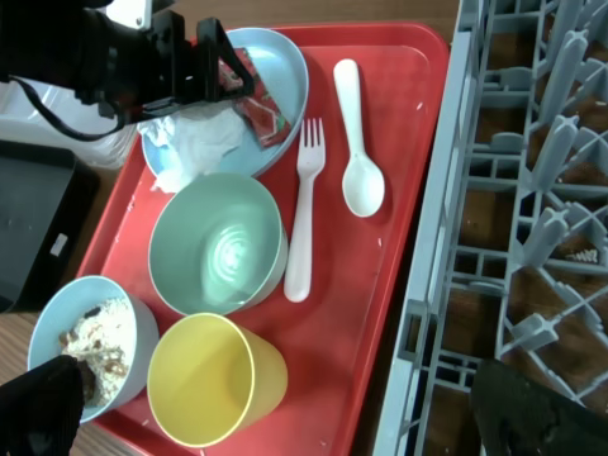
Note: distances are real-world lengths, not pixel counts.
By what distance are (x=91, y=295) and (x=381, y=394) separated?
0.878 ft

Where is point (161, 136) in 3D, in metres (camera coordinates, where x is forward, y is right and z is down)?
(0.405, -0.144, -0.093)

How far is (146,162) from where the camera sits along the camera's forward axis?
1.423 feet

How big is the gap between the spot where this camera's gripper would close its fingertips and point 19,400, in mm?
51

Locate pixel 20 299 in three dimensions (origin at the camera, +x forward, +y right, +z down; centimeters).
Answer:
(38.5, -27.9, 7.1)

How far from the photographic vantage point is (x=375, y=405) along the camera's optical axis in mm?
287

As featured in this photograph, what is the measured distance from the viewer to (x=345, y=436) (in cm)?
27.7

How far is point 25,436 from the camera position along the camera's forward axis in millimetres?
72

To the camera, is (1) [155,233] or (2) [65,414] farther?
(1) [155,233]

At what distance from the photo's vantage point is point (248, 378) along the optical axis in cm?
31.9

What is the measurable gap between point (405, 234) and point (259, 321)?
0.445ft

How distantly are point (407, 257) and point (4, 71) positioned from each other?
0.291m

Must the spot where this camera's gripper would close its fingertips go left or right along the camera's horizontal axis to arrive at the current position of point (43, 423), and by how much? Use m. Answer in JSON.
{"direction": "left", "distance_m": 0.044}

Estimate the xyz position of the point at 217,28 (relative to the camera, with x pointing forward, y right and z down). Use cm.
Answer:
(30.7, -6.6, -15.2)

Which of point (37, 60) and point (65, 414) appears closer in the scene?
point (65, 414)

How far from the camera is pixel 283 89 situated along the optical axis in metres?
0.401

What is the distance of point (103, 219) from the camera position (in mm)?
407

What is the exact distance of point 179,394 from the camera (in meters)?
0.268

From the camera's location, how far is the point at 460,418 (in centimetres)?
26.9

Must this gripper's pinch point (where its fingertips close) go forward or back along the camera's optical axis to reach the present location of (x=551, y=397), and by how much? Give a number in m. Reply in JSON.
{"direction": "back", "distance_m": 0.020}

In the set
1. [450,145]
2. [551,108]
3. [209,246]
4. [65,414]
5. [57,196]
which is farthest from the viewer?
[57,196]

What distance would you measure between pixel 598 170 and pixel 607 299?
87 millimetres

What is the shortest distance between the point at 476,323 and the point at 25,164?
54.5 cm

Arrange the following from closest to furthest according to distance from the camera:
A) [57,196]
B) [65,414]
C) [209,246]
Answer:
[65,414] → [209,246] → [57,196]

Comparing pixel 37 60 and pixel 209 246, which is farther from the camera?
pixel 209 246

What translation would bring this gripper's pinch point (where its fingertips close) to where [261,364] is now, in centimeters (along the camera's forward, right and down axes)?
(16.3, -2.1, 5.1)

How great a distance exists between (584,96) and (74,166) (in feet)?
1.500
